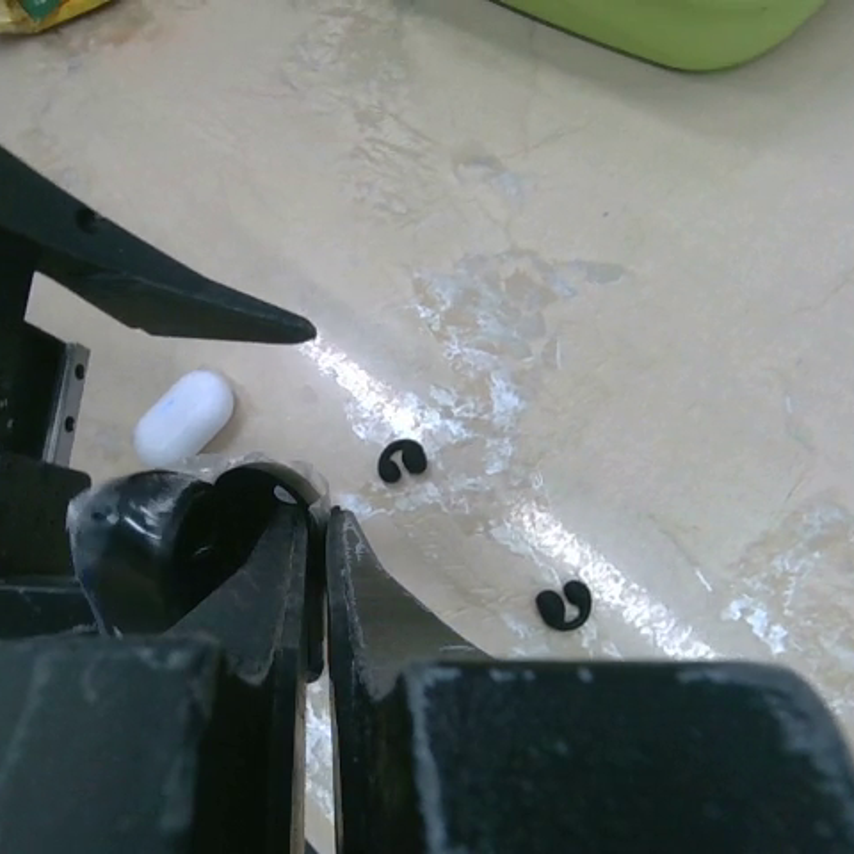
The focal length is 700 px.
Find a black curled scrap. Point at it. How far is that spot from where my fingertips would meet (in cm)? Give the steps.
Where the fingertips would meet: pixel (319, 522), depth: about 14.9 cm
Black curled scrap: pixel (550, 605), depth: about 34.0 cm
Forward = object depth - fingertip depth = 34.0 - 14.9 = 19.1 cm
Right of the fingertips: about 11.1 cm
Down from the fingertips: about 6.4 cm
Straight-line distance = sqrt(forward^2 + right^2 + down^2) = sqrt(19.1^2 + 11.1^2 + 6.4^2) = 23.0 cm
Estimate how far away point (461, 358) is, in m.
0.393
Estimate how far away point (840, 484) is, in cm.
33.2
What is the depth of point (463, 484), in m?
0.374
